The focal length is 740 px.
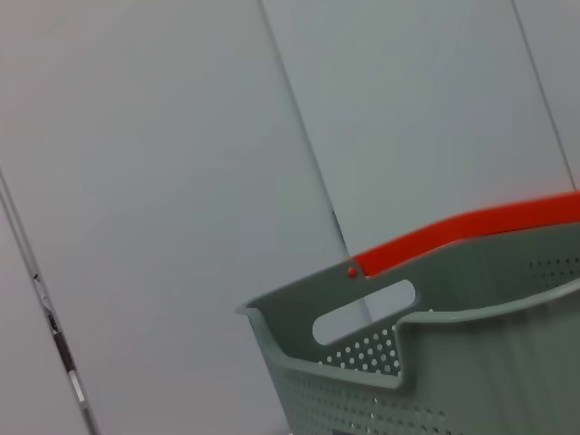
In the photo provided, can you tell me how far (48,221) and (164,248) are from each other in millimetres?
133

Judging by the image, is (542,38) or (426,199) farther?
(426,199)

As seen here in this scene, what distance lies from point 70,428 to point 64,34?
44.8 cm

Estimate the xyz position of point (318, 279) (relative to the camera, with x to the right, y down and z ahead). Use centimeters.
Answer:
(2.5, 5.5, 66.4)

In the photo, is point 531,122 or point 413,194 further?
point 413,194

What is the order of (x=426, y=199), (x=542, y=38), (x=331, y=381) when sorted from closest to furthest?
(x=331, y=381) → (x=542, y=38) → (x=426, y=199)

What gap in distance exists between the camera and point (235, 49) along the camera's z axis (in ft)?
3.11

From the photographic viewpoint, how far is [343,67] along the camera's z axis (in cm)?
84.5

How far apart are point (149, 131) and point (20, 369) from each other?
12.00 inches

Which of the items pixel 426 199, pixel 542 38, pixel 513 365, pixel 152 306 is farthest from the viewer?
pixel 152 306

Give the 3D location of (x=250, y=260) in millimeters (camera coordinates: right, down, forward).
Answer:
(-49, 55, 936)

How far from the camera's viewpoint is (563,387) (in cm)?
31.8

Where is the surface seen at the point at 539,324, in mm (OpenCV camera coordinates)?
(106, 45, 312)

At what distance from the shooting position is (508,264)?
666 millimetres

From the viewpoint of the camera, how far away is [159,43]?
91.5cm

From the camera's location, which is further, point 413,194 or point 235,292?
point 235,292

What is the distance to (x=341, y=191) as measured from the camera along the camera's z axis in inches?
36.92

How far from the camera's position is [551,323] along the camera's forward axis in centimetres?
31.2

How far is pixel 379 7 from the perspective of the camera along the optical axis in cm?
75.8

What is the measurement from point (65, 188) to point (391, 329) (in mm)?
416

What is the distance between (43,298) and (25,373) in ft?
0.27

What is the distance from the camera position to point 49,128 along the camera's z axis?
2.829 ft

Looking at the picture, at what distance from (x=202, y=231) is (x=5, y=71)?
286 millimetres
